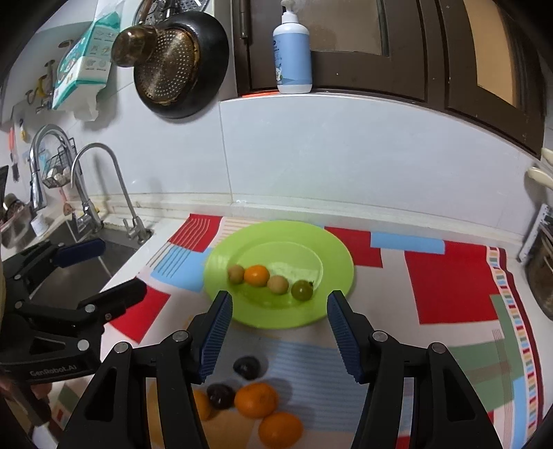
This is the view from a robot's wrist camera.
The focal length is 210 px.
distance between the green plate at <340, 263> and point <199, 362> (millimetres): 267
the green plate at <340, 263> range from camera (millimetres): 303
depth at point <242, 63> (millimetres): 302
